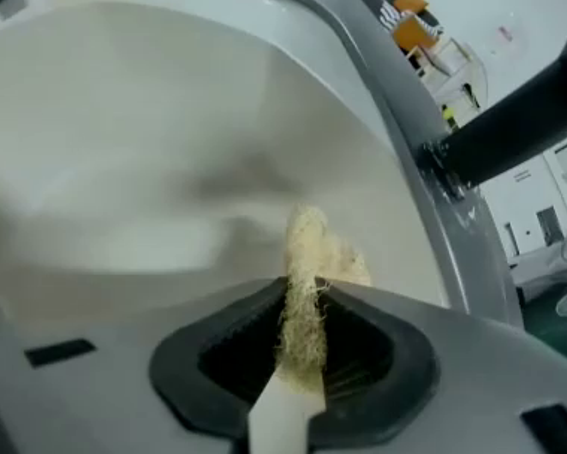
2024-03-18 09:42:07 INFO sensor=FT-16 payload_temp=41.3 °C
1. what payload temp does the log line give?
the log line gives a payload temp of 41.3 °C.
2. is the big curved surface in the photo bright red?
no, it's a pale whitish colour.
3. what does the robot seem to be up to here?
probably scrubbing or wiping a pale basin
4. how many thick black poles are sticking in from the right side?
there's one thick black pole on the right.
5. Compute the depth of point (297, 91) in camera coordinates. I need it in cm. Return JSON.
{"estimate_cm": 13.8}
